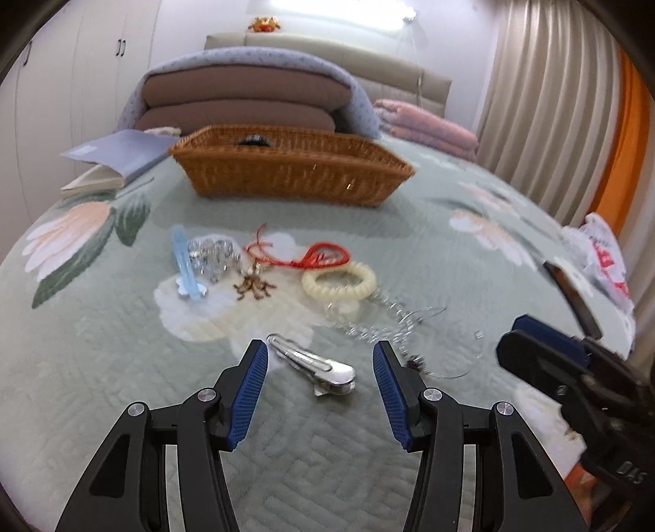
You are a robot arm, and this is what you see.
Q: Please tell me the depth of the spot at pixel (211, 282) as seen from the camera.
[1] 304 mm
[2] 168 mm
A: 2
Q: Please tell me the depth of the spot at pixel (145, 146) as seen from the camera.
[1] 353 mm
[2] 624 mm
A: 1
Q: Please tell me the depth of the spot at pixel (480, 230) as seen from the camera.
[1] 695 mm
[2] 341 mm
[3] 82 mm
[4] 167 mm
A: 2
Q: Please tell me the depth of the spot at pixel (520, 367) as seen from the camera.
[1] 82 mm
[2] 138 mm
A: 1
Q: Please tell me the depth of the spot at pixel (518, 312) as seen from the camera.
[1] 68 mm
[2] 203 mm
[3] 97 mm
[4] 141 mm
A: 2
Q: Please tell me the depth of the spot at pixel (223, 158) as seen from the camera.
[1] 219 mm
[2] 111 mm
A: 1
